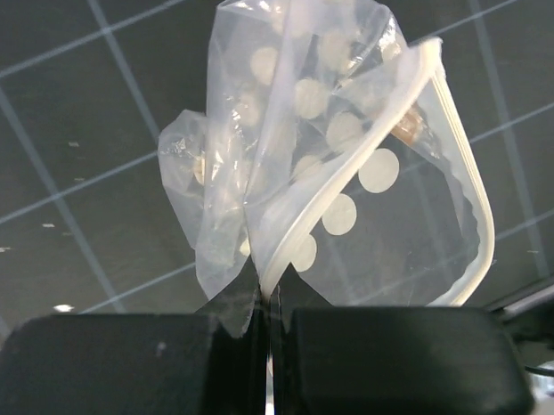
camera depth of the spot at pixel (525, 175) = 358 mm.
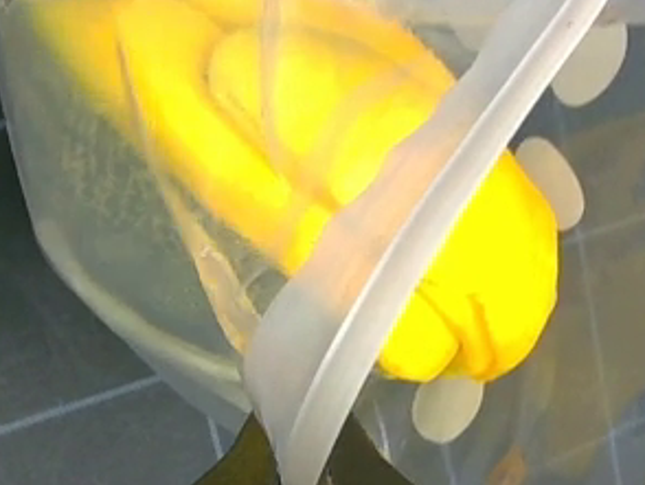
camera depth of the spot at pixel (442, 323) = 216 mm.
